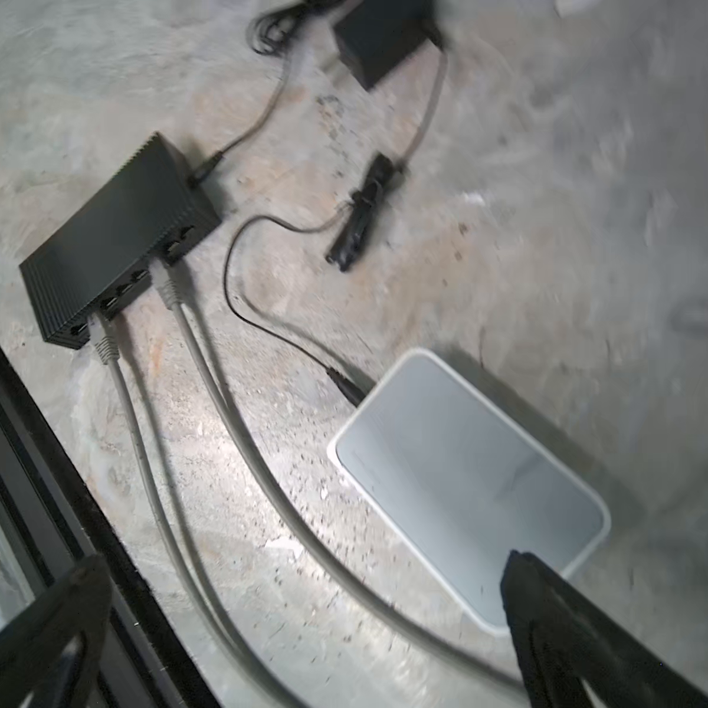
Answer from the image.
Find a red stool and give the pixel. Not visible.
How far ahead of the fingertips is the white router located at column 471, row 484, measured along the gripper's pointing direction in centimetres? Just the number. 7.5
